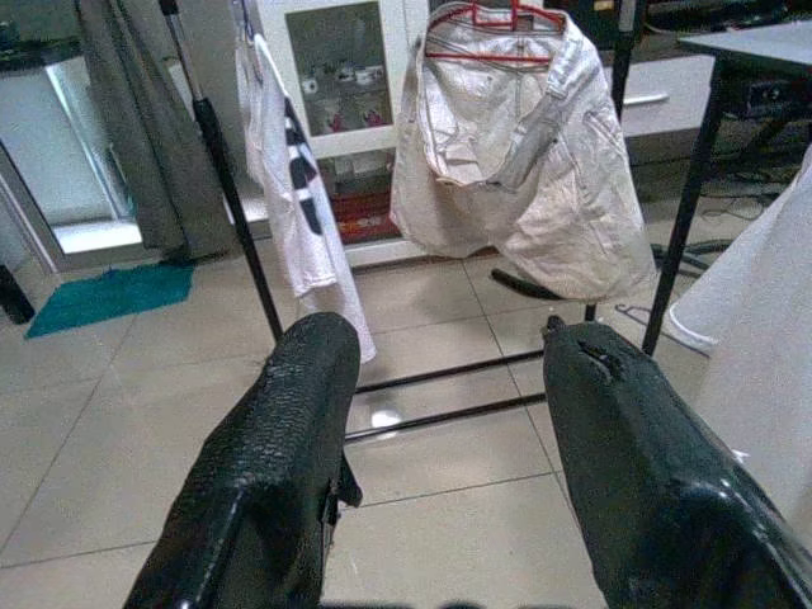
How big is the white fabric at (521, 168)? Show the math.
Real size ≈ 39.4 cm
Edges: (520, 32), (523, 271)
Apparent size = √((523 − 520)² + (271 − 32)²) = 239 px
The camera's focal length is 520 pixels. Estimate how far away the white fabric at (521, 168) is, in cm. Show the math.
Depth = focal length × real size / apparent size = 520 × 39.4 / 239 = 85.7 cm
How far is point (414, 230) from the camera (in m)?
1.06
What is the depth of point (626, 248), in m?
0.86
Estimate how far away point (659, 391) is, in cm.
7.1
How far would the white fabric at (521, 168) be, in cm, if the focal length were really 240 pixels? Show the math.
Depth = focal length × real size / apparent size = 240 × 39.4 / 239 = 39.6 cm
